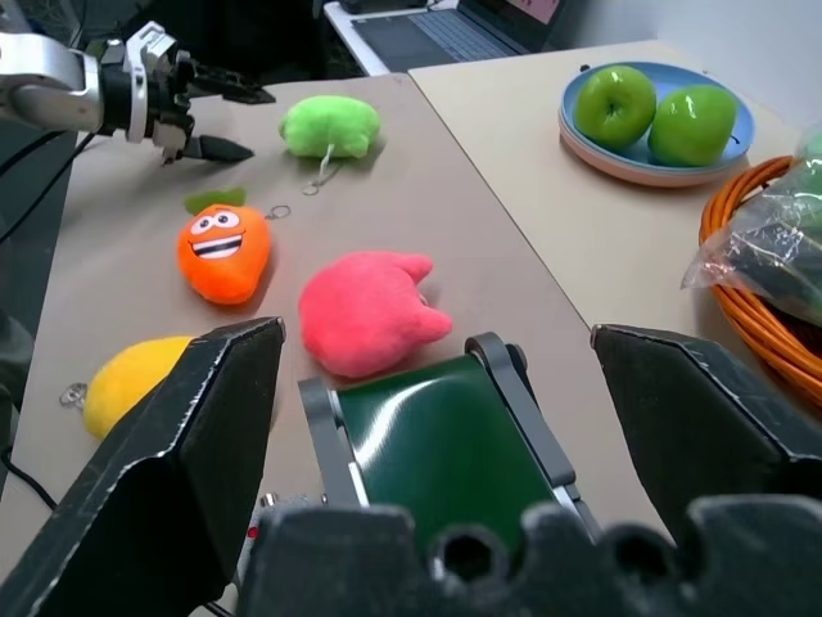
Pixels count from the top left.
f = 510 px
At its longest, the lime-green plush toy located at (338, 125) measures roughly 10 cm.
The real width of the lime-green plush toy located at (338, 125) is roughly 6 cm.
